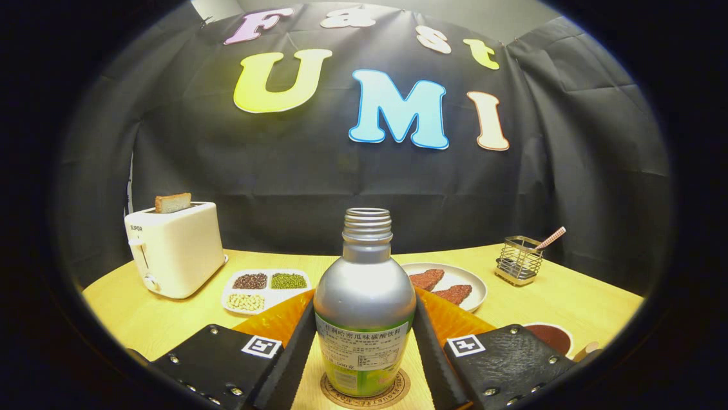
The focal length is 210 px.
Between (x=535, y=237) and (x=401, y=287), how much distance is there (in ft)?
3.127

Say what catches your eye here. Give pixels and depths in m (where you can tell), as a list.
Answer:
- round cork coaster [337, 398]
- silver metal bottle [364, 303]: 0.094 m
- orange dish [276, 320]: 0.093 m
- cup [555, 336]
- white toaster [172, 247]
- wire holder [519, 259]

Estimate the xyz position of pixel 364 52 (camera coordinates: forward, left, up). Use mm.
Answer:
(538, -2, 597)

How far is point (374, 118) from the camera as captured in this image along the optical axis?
1.820 ft

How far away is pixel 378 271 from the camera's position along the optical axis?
0.107 m

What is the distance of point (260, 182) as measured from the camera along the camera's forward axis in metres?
0.509

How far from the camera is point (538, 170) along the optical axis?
0.678m

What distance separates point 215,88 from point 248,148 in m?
0.299

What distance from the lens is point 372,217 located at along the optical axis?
11.0cm

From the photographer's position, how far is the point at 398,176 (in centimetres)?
58.2

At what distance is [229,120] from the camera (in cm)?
46.5

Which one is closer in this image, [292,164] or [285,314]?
[285,314]

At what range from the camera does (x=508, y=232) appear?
696 millimetres

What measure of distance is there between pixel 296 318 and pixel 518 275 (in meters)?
0.416

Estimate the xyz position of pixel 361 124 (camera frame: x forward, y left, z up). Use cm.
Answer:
(54.8, 0.6, 25.5)

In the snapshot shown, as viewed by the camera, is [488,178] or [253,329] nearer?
[253,329]

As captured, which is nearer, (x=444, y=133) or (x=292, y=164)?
(x=292, y=164)

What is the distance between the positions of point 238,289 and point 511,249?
579 mm
